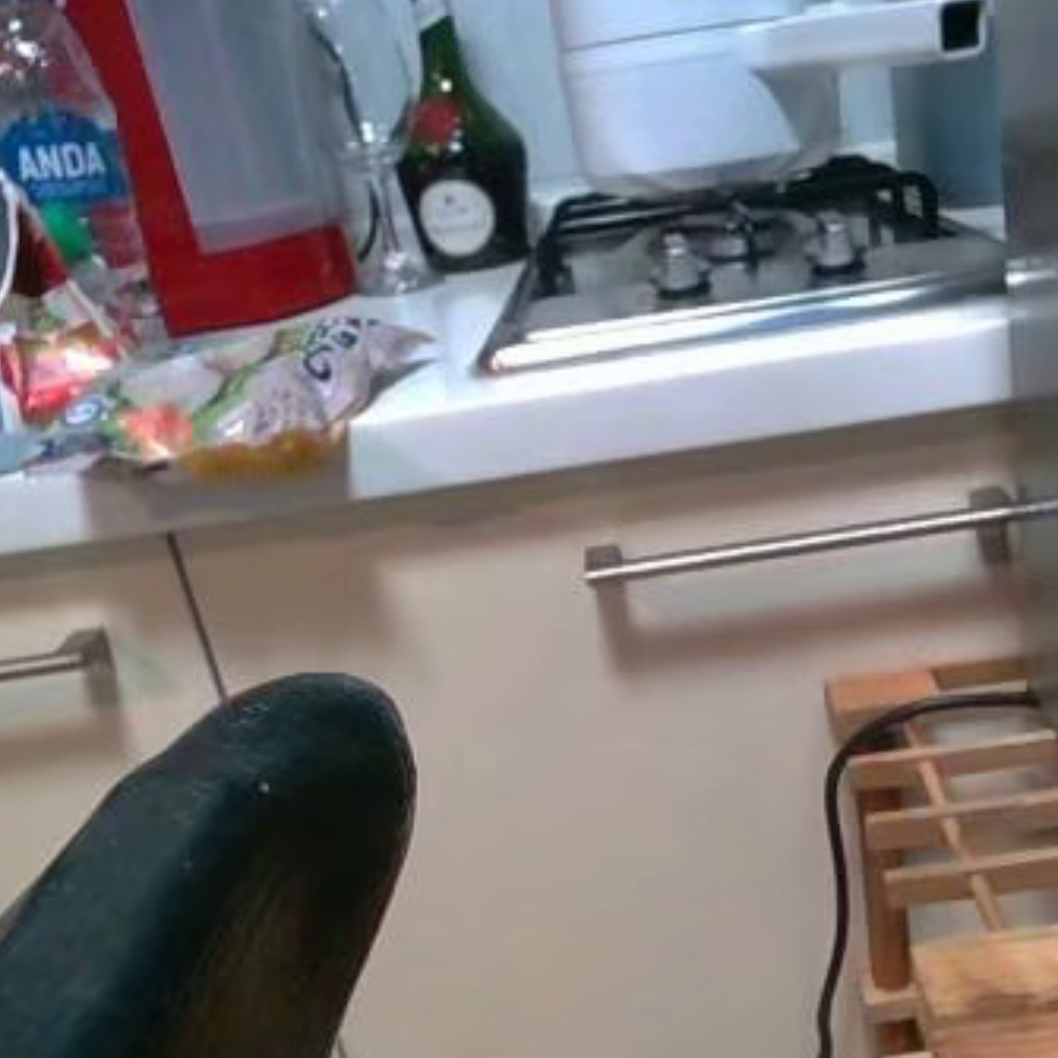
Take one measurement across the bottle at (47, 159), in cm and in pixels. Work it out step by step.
Physical span ≈ 5.5 cm
Edges: (8, 173), (116, 137)
Span in the image = √((116 - 8)² + (173 - 137)²) = 114 px
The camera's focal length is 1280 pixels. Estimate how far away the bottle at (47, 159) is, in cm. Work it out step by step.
Distance = focal length · physical span / span in the image = 1280 · 5.5 / 114 = 61.8 cm
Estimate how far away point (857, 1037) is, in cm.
70.4
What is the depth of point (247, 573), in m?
0.58
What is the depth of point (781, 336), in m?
0.58
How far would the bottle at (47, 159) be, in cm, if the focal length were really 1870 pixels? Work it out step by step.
Distance = focal length · physical span / span in the image = 1870 · 5.5 / 114 = 90.2 cm
